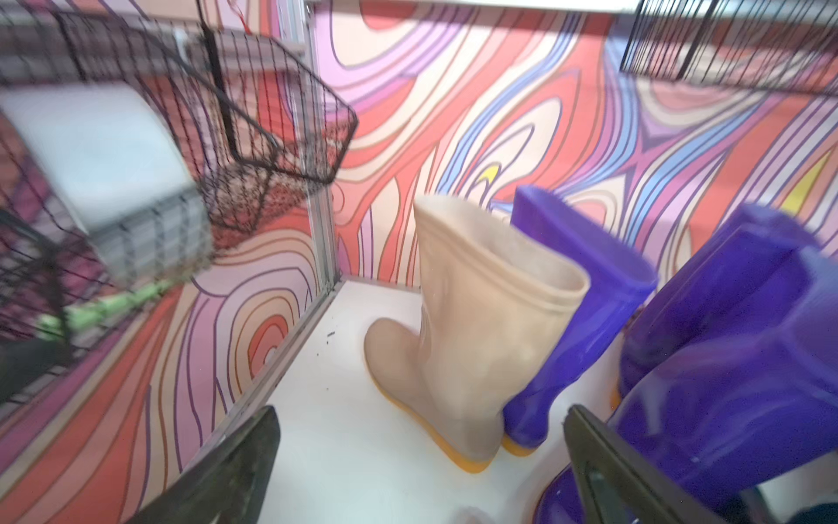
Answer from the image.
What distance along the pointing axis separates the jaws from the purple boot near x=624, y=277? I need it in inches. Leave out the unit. 4
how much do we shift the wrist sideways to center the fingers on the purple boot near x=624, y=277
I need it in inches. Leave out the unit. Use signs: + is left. -5
